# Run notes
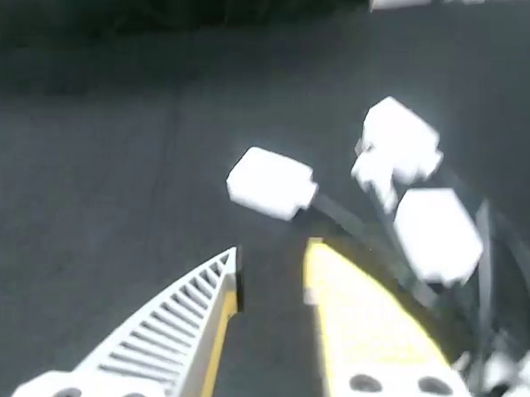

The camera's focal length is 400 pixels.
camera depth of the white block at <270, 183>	25.5 centimetres
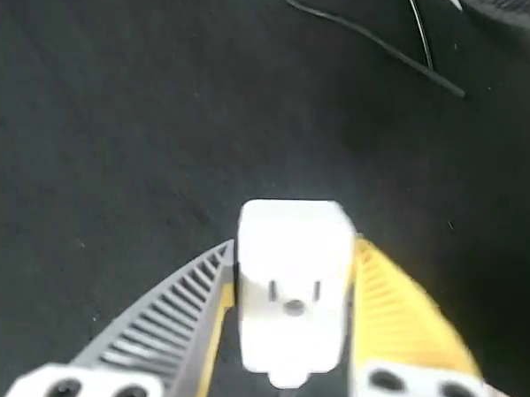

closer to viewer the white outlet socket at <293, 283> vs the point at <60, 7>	The white outlet socket at <293, 283>
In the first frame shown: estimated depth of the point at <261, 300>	22.7 centimetres
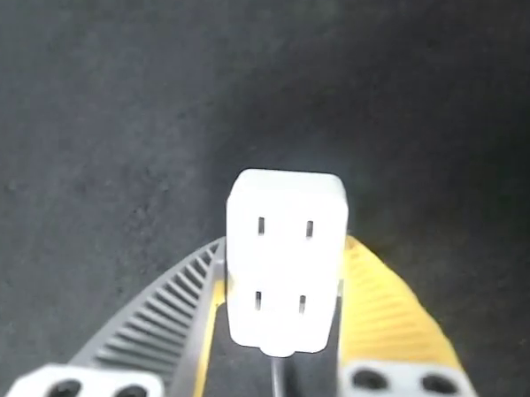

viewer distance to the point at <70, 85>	10.4 centimetres
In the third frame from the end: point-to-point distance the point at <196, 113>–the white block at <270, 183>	10.9 centimetres
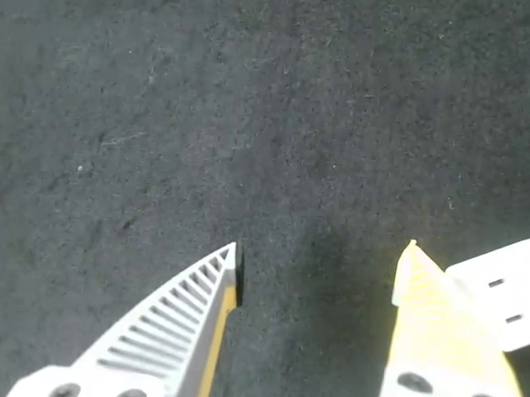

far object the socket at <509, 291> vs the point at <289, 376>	The point at <289, 376>
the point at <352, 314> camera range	15.3 centimetres
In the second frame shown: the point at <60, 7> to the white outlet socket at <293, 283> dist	25.9 centimetres
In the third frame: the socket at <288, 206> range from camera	10.2 centimetres
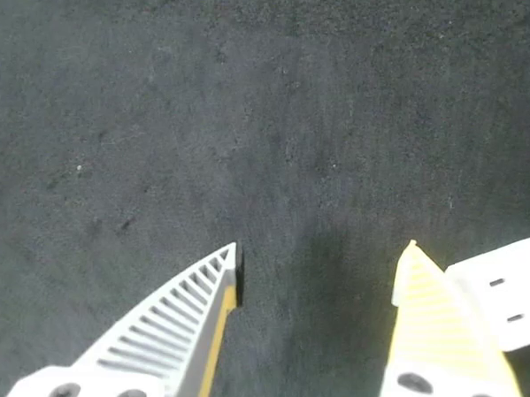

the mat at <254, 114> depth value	17.7 centimetres
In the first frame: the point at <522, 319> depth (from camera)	21.1 centimetres
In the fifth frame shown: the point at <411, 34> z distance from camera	17.5 centimetres
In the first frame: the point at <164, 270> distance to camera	24.3 centimetres
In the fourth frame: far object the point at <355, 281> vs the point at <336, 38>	The point at <336, 38>
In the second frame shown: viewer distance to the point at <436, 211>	23.9 centimetres
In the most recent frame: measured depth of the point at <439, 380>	7.5 centimetres
